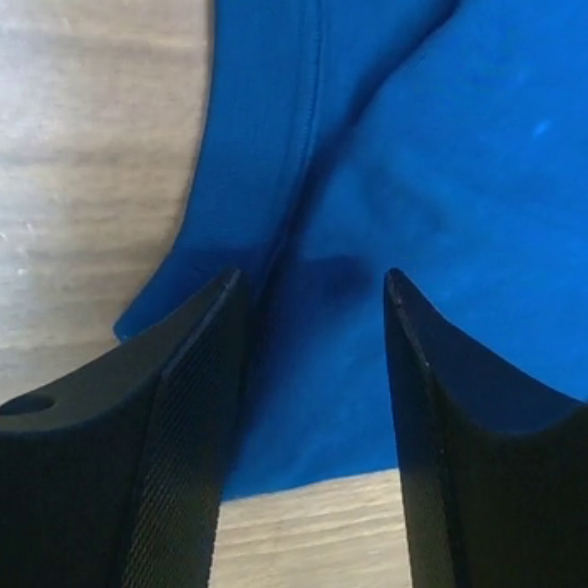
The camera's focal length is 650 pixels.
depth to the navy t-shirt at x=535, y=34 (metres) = 0.156
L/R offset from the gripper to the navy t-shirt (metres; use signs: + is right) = +0.054
